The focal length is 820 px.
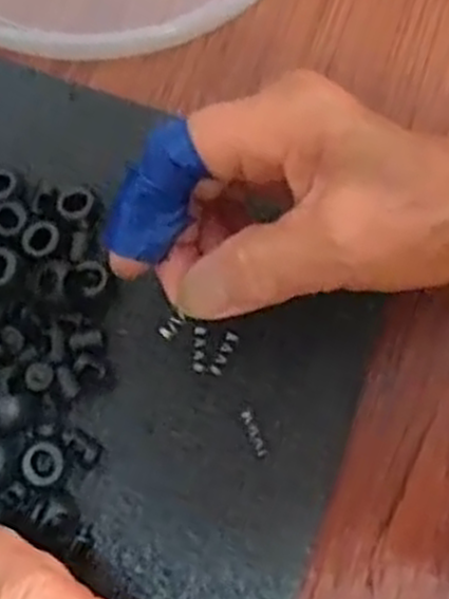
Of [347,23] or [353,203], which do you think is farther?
[347,23]

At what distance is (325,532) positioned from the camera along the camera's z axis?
311 millimetres

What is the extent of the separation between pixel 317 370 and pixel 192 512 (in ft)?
0.218

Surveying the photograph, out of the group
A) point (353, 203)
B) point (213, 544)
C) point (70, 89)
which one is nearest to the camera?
point (353, 203)

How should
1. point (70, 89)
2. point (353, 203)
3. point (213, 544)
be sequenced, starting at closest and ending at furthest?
point (353, 203) → point (213, 544) → point (70, 89)

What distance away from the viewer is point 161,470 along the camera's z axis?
0.296 metres

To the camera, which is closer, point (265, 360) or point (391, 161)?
point (391, 161)

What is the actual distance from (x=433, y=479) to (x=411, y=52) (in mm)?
181

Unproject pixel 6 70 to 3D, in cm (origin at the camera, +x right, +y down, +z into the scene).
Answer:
(-9.3, -9.7, 34.0)

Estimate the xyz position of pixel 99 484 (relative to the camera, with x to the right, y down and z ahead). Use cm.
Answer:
(-4.3, 6.3, 29.6)

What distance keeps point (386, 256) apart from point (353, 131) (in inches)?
1.43

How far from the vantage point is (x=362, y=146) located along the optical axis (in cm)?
23.0

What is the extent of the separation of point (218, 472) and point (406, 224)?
115mm

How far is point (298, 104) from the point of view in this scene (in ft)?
0.756

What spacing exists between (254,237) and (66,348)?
91 millimetres

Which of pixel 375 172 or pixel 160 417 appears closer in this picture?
pixel 375 172

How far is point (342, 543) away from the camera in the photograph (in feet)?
1.018

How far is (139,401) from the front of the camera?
30.1 cm

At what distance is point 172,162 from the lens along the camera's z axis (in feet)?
0.793

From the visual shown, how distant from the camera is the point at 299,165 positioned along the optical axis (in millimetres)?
233

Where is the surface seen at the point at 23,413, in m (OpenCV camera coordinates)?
(-0.069, 0.038, 0.288)

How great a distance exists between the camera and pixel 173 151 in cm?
24.2

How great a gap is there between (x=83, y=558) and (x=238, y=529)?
5.2cm
